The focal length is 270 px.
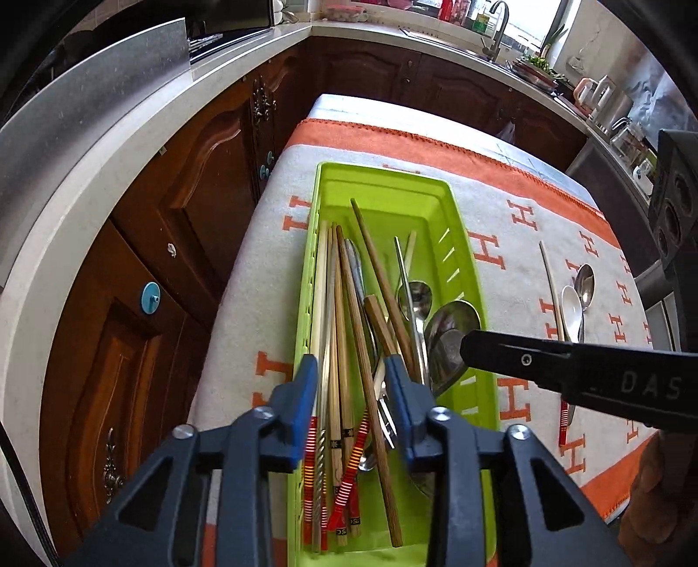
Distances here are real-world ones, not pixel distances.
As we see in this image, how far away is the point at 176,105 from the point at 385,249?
9.99 inches

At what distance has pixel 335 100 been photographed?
14.65 inches

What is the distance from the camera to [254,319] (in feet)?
0.60

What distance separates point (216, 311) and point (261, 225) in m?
0.28

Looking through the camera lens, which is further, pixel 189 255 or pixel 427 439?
pixel 189 255

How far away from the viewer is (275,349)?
17.5 cm

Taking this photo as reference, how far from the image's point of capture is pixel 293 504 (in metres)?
0.10

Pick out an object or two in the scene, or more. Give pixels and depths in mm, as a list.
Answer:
- green tray (395,183): 218 mm

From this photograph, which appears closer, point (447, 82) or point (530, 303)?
point (530, 303)

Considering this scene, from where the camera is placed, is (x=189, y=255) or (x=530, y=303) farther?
(x=189, y=255)

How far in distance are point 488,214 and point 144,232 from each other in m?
0.38

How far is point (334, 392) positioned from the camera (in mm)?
161

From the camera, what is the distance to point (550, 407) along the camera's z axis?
176mm

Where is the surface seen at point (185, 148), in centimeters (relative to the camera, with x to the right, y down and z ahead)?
(-19.7, -17.9, 24.6)

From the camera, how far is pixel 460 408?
15.9 centimetres

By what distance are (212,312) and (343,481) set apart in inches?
15.22

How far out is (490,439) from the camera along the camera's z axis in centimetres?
6.9

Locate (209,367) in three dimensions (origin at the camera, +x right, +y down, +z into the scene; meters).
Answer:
(-0.096, 0.050, 0.165)
